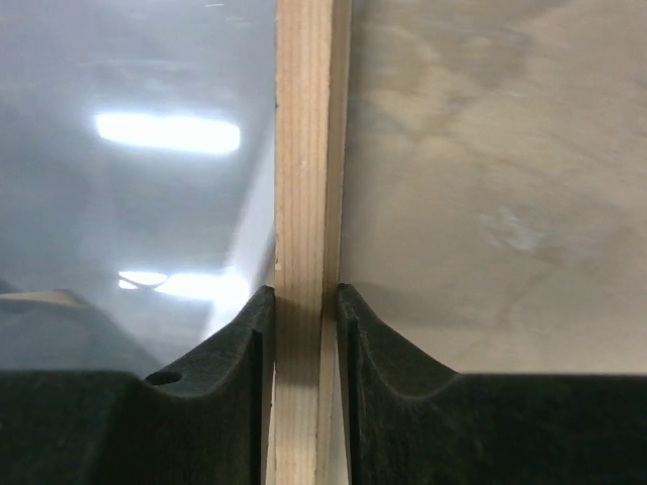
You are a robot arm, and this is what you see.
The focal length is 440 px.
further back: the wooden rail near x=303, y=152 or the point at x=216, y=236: point at x=216, y=236
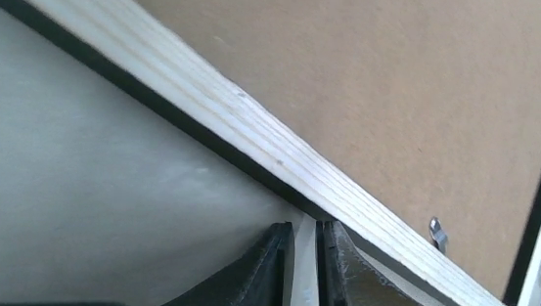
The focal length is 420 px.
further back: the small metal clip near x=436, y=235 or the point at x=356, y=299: small metal clip near x=436, y=235
